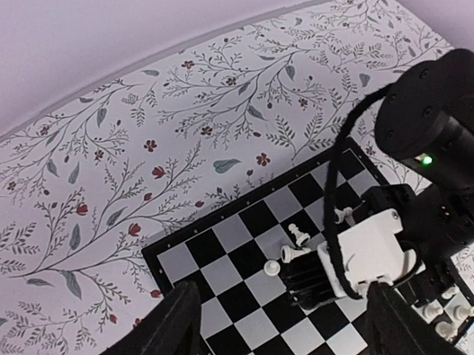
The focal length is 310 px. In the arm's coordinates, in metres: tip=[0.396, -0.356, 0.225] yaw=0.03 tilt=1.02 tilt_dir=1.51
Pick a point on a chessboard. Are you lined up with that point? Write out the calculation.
Chessboard: at (252, 324)
Where the gripper would land if lowered vertically: (255, 311)
Offset right in the image ≈ -0.002 m
Offset up in the image ≈ -0.014 m
Image right, in the arm's axes = (cos(yaw), sin(yaw)) = (cos(0.03), sin(0.03)) = (1.000, 0.030)
Image up, in the arm's axes = (-sin(yaw), cos(yaw)) = (-0.030, 1.000)
Move = offset right × image right + offset up × image up = -0.002 × (1.000, 0.030) + (-0.014) × (-0.030, 1.000) = (-0.002, -0.014) m
Target = tip + move = (0.396, -0.356) + (-0.002, -0.014) = (0.394, -0.370) m
Distance to move = √((-0.002)² + (-0.014)²) = 0.014 m
Lined up (within 0.02 m)? 0.014 < 0.02, so yes
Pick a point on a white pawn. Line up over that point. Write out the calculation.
White pawn: at (461, 313)
Where the gripper would land if lowered vertically: (255, 311)
Offset right in the image ≈ 0.232 m
Offset up in the image ≈ -0.024 m
Image right, in the arm's axes = (cos(yaw), sin(yaw)) = (cos(0.03), sin(0.03)) = (1.000, 0.030)
Image up, in the arm's axes = (-sin(yaw), cos(yaw)) = (-0.030, 1.000)
Move = offset right × image right + offset up × image up = 0.232 × (1.000, 0.030) + (-0.024) × (-0.030, 1.000) = (0.233, -0.017) m
Target = tip + move = (0.396, -0.356) + (0.233, -0.017) = (0.629, -0.373) m
Distance to move = √(0.233² + (-0.017)²) = 0.234 m
Lined up before the move (within 0.02 m)? 0.234 ≥ 0.02, so no
